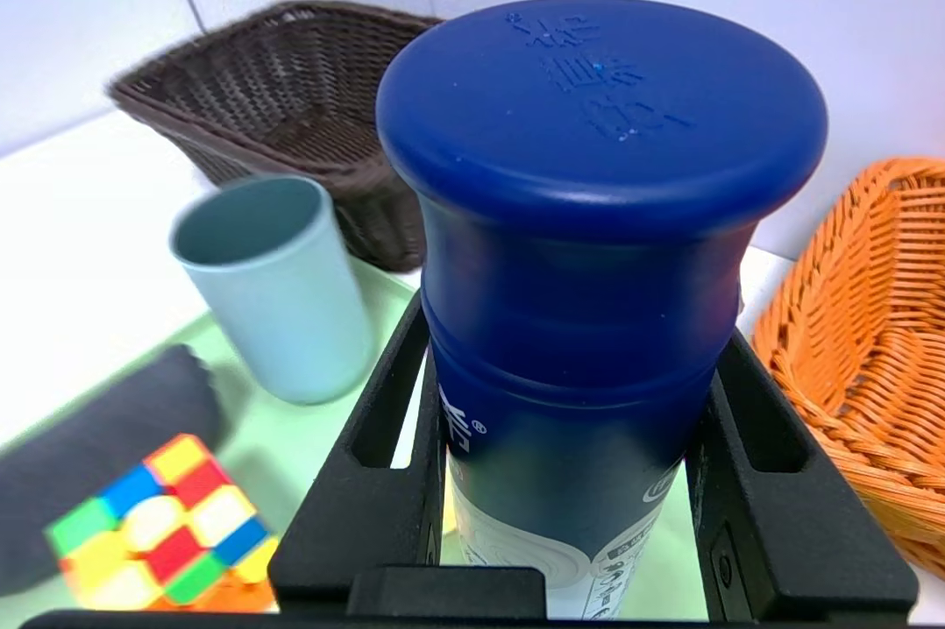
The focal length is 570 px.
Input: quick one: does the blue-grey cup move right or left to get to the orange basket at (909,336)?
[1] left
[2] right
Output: [2] right
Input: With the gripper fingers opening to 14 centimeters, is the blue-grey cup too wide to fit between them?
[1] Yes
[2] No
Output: [2] No
